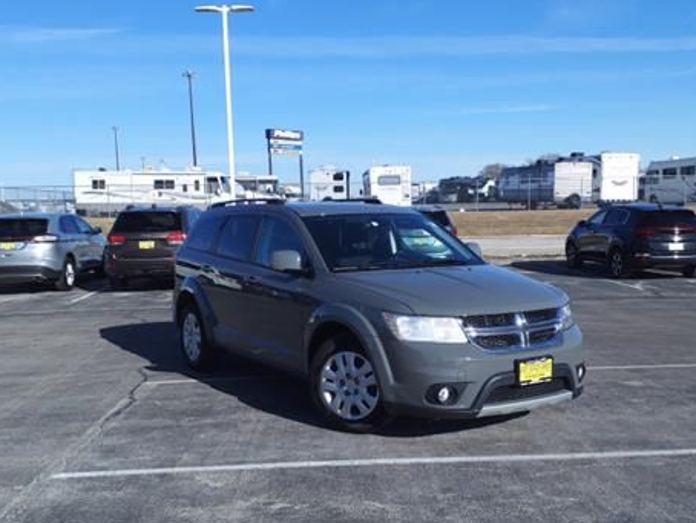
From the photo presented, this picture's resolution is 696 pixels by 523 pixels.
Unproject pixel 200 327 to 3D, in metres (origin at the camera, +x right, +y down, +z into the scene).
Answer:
(-1.54, 0.68, 7.92)

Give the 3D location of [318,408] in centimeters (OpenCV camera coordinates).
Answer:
(-23, 114, 591)

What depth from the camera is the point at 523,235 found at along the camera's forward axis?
98.2ft

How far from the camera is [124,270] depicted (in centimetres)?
1526

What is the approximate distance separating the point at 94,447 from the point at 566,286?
11.9 meters

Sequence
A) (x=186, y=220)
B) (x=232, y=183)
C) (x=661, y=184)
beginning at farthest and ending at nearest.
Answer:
(x=661, y=184) > (x=232, y=183) > (x=186, y=220)

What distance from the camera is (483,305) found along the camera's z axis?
5.21 metres

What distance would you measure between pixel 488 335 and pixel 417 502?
1.29 m

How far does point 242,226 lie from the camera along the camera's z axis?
7482mm

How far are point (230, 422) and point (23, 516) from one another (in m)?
1.98

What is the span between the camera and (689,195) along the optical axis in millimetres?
46257

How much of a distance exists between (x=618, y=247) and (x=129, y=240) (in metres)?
10.4

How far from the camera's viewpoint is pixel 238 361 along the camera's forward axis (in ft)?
27.9

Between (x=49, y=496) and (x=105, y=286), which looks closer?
(x=49, y=496)

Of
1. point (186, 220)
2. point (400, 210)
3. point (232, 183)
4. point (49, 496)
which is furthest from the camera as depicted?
point (232, 183)

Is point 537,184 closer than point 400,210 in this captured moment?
No

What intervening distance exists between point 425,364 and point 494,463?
79cm

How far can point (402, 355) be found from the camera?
515 cm

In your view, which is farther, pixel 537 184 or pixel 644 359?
pixel 537 184

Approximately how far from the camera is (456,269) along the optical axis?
6108 mm

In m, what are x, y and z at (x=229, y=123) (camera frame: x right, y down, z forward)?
(-3.95, -4.59, 25.33)

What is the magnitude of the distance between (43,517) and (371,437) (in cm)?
227

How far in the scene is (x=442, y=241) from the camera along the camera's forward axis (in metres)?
6.70
